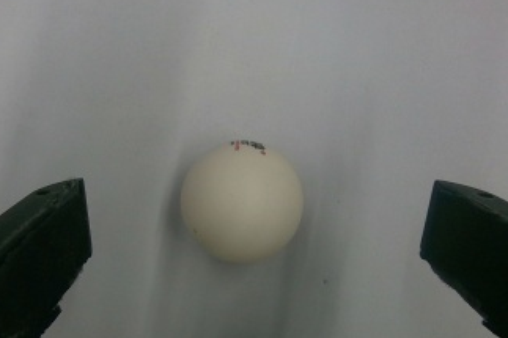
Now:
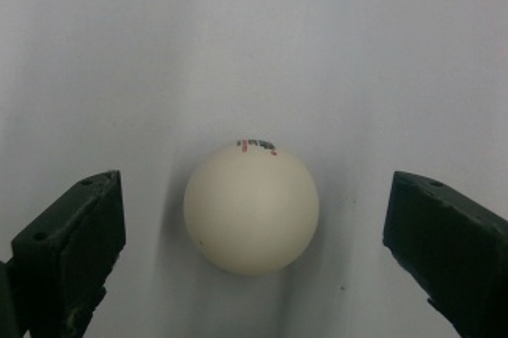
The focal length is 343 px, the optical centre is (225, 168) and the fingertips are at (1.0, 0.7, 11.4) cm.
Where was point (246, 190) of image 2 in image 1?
[237, 185]
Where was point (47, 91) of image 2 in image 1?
[54, 92]
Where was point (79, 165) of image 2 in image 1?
[82, 161]
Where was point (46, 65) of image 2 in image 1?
[53, 67]
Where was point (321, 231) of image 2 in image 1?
[306, 228]
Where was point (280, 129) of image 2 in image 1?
[276, 130]
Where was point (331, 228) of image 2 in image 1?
[316, 226]
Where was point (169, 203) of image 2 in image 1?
[168, 196]
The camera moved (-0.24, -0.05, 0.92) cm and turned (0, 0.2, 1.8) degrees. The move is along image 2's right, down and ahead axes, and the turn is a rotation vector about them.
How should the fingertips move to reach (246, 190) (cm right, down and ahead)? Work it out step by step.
Match in image 1: (237, 185)
Lens distortion: small
With the camera's turn undone = (237, 185) rotated by (0, -0.2, -1.8) degrees = (236, 185)
Shift in x = 236 − 246 = -10 px
Pixels from centre = 236 − 225 = 11 px
Depth = (focal length × move right − pixels from centre × move ahead) ÷ shift = (343 × (-0.24) − 11 × 0.92) ÷ (-10) = (-82.32 − 10.12) ÷ (-10) = -92.44 ÷ (-10) = 9.2 cm
Right of the camera = (x − centre x) × depth ÷ focal length = (246 − 225) × 9.2 ÷ 343 = 0.6 cm
Down from the camera = (y − centre y) × depth ÷ focal length = (190 − 168) × 9.2 ÷ 343 = 0.6 cm
From the fingertips = (right, down, depth) − fingertips = (0.6, 0.6, 9.2) − (1.0, 0.7, 11.4) = (-0.4, -0.1, -2.2) cm
Between the fingers? yes
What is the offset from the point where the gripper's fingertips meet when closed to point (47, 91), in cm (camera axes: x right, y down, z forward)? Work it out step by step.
Match in image 1: (54, 92)
Lens distortion: small
With the camera's turn undone = (54, 92) rotated by (0, -0.2, -1.8) degrees = (50, 97)
Shift in y = 97 − 91 = 6 px, too small to triangulate
Estimated depth ≈ 13.6 cm
Right of the camera = (x − centre x) × depth ÷ focal length = (47 − 225) × 13.6 ÷ 343 = -7.1 cm
Down from the camera = (y − centre y) × depth ÷ focal length = (91 − 168) × 13.6 ÷ 343 = -3.1 cm
From the fingertips = (right, down, depth) − fingertips = (-7.1, -3.1, 13.6) − (1.0, 0.7, 11.4) = (-8.1, -3.8, 2.2) cm
Between the fingers? no
